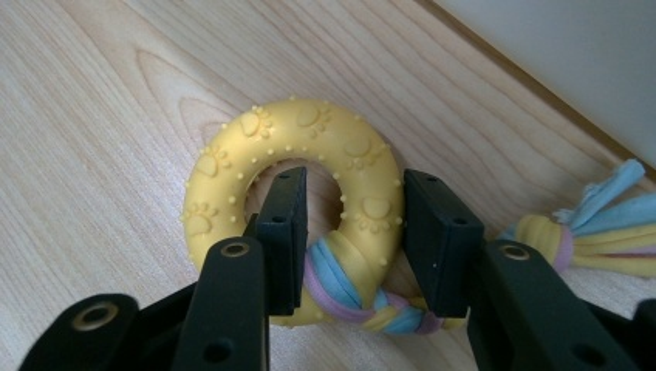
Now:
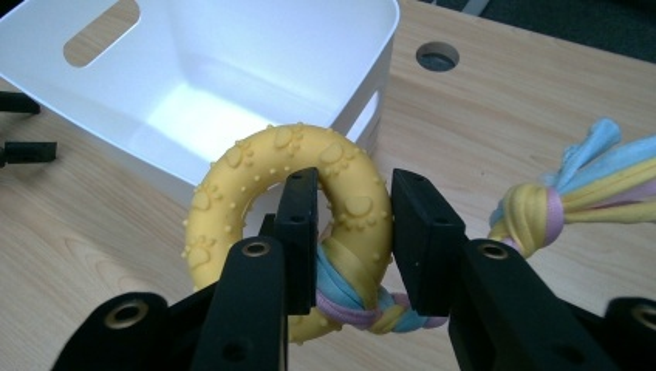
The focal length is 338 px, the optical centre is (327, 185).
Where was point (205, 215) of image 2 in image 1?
moved
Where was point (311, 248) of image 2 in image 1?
on the gripper
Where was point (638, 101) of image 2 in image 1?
out of view
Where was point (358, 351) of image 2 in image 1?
out of view
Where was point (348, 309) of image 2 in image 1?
moved
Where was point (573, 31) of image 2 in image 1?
out of view
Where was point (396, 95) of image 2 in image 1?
out of view
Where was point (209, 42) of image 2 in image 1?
out of view
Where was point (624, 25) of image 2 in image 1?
out of view
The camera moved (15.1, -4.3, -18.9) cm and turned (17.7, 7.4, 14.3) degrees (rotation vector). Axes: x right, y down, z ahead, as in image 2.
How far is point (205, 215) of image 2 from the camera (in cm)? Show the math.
Same point in image 1: it moved, so can't triangulate
Estimated depth ≈ 10.4 cm
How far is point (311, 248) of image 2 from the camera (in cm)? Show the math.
Same point in image 1: it moves with the camera, so can't triangulate
Estimated depth ≈ 7.7 cm
